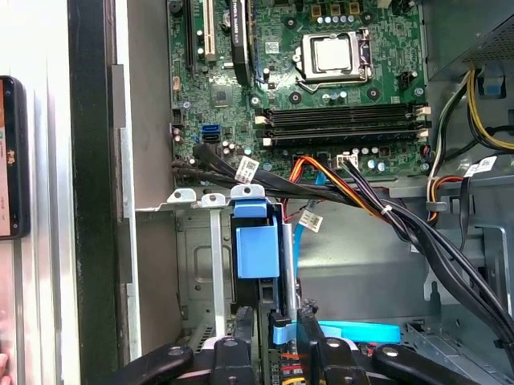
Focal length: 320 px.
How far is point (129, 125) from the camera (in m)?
0.157
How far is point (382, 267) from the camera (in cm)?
31.6
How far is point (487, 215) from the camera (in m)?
0.225
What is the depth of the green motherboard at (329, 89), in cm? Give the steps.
Actual size: about 24.2 cm
Edge pixels: (172, 89), (424, 89)
Size in the image = 424 - 172 = 252 px
Depth = focal length * actual size / size in the image = 320 * 24.2 / 252 = 30.7 cm
